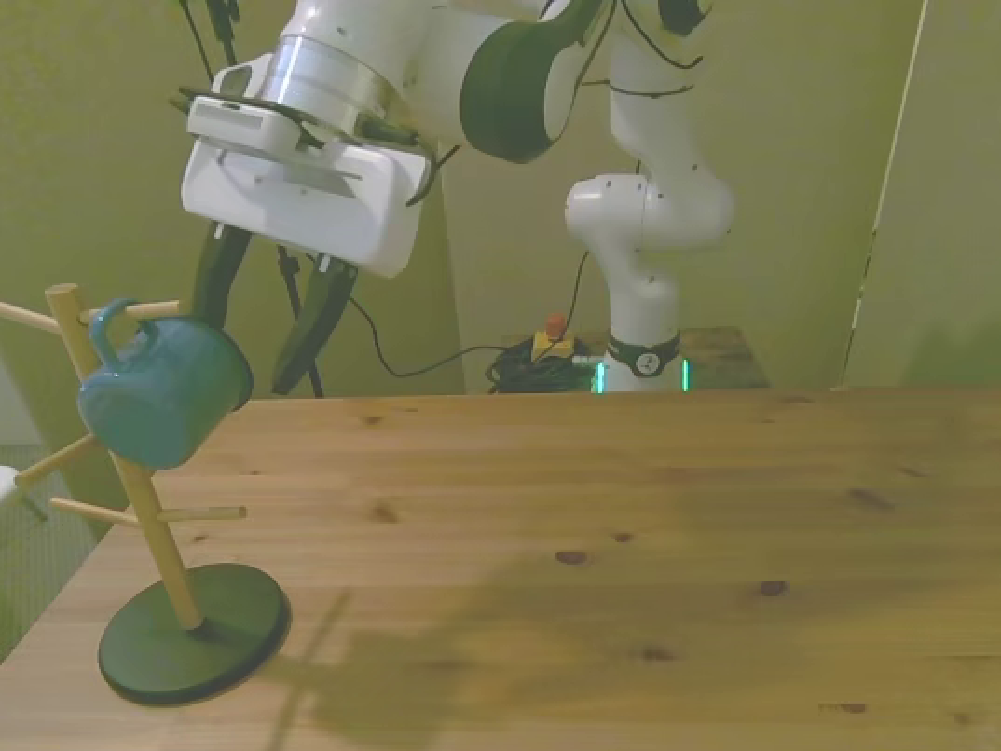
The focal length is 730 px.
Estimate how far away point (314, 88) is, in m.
0.470
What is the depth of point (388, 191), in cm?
46.1
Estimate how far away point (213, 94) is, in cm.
51.7
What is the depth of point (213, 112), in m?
0.523
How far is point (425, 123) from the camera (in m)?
0.571
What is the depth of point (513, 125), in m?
0.533
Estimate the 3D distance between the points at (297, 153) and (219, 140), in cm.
7.9
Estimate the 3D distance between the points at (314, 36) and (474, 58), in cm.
11.2
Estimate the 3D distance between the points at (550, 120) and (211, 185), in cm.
25.1
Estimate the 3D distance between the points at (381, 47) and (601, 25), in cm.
22.7
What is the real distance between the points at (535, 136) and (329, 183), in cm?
16.0
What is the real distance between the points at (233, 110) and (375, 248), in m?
0.163
